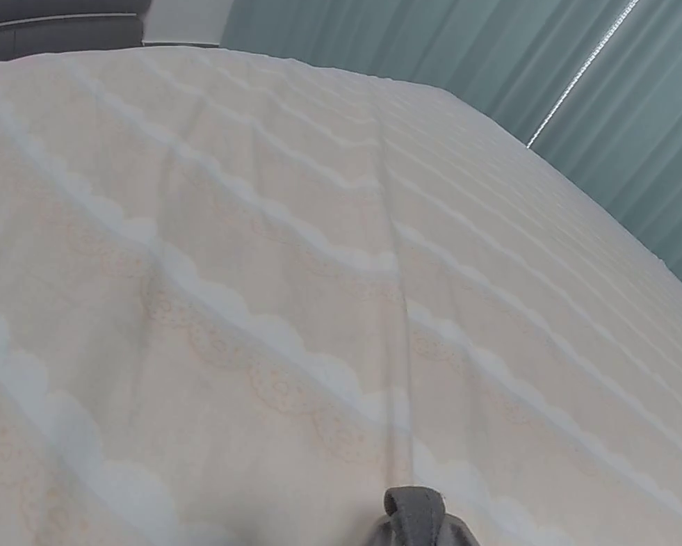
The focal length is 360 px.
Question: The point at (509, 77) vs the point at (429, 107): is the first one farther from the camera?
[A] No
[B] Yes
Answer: [B] Yes

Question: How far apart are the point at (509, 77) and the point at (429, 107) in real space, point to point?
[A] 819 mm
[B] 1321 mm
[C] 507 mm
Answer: [A] 819 mm

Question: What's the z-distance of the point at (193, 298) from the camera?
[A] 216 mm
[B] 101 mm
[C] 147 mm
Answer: [C] 147 mm

